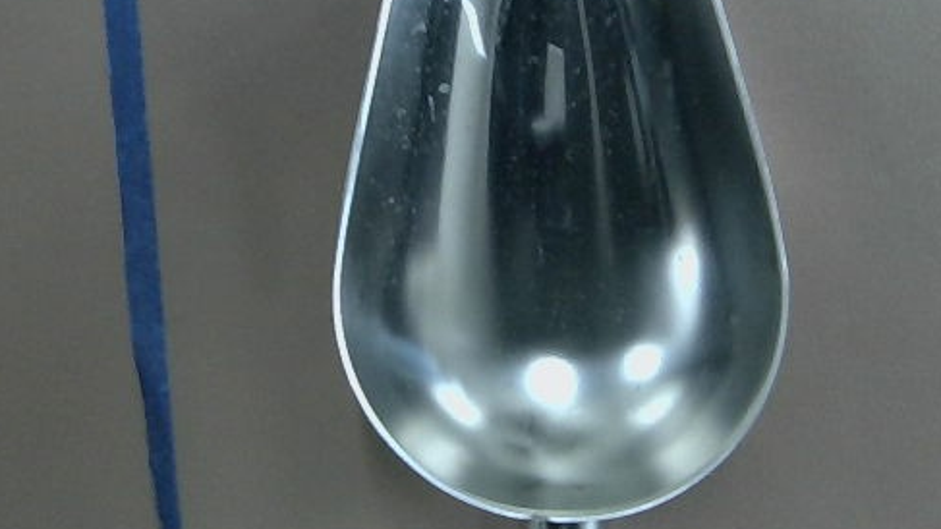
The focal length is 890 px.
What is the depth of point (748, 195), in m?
0.213
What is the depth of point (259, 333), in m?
0.242
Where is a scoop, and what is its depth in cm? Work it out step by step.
Position in the image: (563, 284)
Endpoints: (337, 272), (785, 272)
Apparent size = 785 − 337 = 448 px
Physical size ≈ 10.4 cm
Distance from the camera = focal length × physical size ÷ apparent size = 890 × 10.4 ÷ 448 = 20.7 cm
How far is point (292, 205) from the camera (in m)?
0.241
